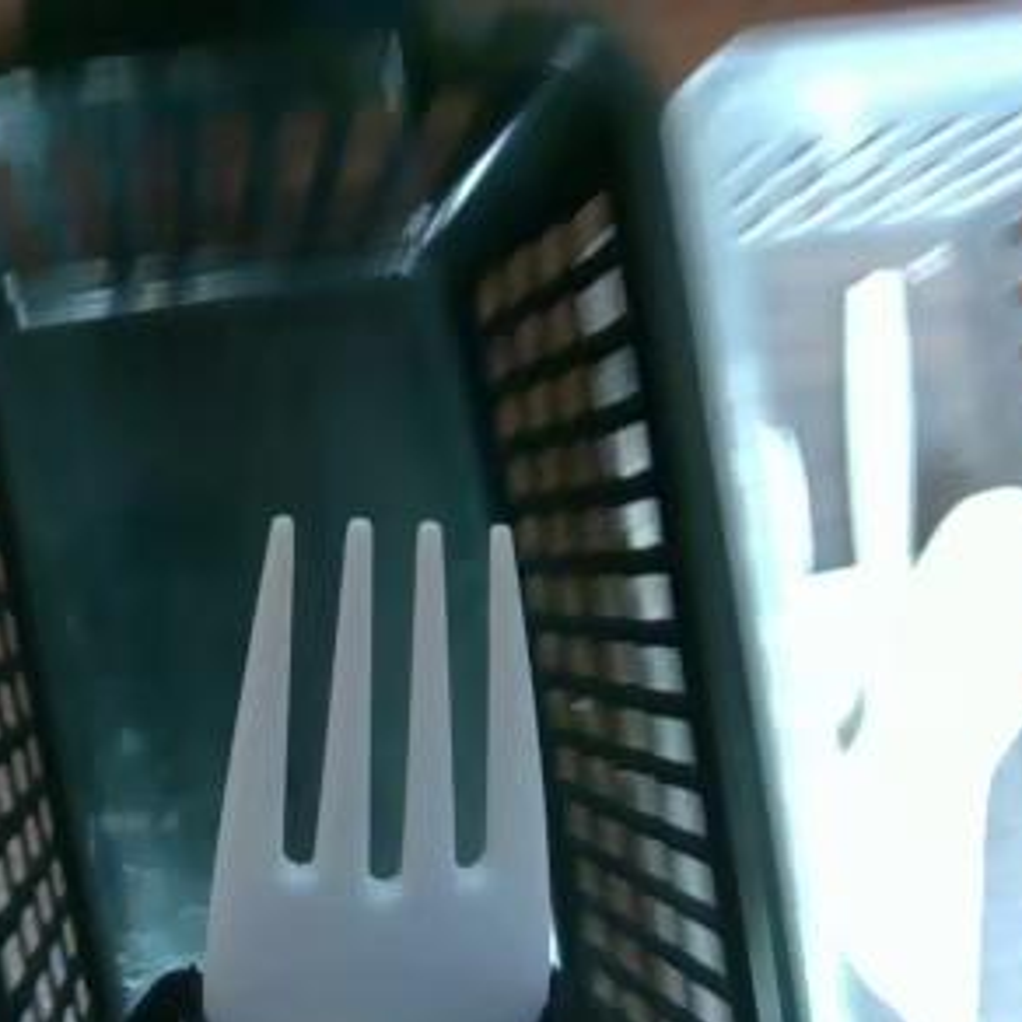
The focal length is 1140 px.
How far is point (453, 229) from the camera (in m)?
0.227
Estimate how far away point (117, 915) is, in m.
0.241
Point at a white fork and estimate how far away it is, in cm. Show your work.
Position in the image: (372, 974)
Endpoints: (215, 889), (547, 889)
Apparent size = 547 − 215 = 332 px
Physical size ≈ 2.6 cm
Distance from the camera = focal length × physical size ÷ apparent size = 1140 × 2.6 ÷ 332 = 8.9 cm
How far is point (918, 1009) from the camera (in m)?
0.282
